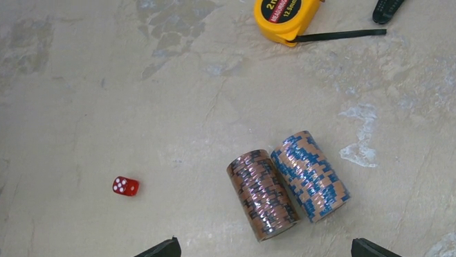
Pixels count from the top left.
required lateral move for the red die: Left.
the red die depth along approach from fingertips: 12.7cm.
